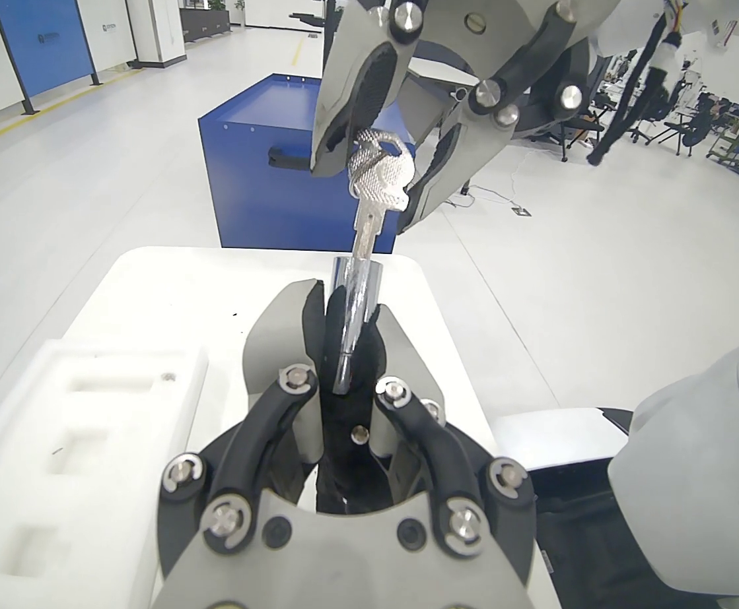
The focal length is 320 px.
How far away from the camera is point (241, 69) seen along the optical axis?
195.60 inches

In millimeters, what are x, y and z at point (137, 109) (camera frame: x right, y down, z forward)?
(-2443, -2065, 3067)

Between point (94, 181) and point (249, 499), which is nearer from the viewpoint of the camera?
point (249, 499)

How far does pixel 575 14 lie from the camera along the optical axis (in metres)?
0.099

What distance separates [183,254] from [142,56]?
6.319 metres

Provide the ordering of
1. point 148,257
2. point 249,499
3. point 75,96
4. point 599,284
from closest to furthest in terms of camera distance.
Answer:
point 249,499, point 148,257, point 599,284, point 75,96

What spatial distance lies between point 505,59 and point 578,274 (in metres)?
2.190

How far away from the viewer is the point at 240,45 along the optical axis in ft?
18.927

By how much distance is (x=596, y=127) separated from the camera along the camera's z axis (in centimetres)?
374.8

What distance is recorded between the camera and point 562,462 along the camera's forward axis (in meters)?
0.638

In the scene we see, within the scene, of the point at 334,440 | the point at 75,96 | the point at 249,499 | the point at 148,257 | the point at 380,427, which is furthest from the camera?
the point at 75,96

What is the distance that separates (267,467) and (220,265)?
588 mm

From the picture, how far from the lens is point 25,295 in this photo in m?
1.157

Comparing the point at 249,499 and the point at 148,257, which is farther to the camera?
the point at 148,257

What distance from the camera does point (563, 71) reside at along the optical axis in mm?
109

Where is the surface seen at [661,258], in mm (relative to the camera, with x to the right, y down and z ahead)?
(2083, -326, 2286)

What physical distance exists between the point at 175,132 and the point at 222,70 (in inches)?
125.90

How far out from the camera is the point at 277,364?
0.087 m

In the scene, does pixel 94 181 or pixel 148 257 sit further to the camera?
pixel 94 181

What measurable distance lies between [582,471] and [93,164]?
316.0cm

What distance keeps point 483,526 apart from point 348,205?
64.9 cm

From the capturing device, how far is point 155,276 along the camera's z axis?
0.535 metres

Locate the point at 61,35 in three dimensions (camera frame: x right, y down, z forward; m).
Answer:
(-3.486, -3.090, 3.015)
